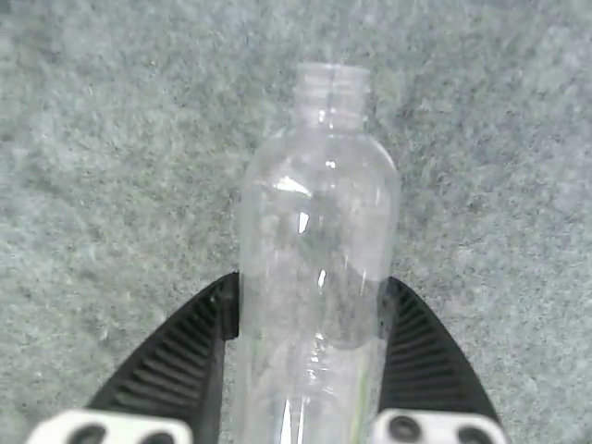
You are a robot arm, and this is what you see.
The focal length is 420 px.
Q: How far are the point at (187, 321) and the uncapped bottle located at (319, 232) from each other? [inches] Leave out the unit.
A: 2.3
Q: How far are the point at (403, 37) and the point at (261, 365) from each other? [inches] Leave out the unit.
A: 5.4
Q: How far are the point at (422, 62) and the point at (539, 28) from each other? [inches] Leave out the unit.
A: 2.0
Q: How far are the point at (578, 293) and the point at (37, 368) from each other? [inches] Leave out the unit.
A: 9.7
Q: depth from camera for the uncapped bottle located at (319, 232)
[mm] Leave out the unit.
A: 150
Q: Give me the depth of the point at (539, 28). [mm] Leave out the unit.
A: 166
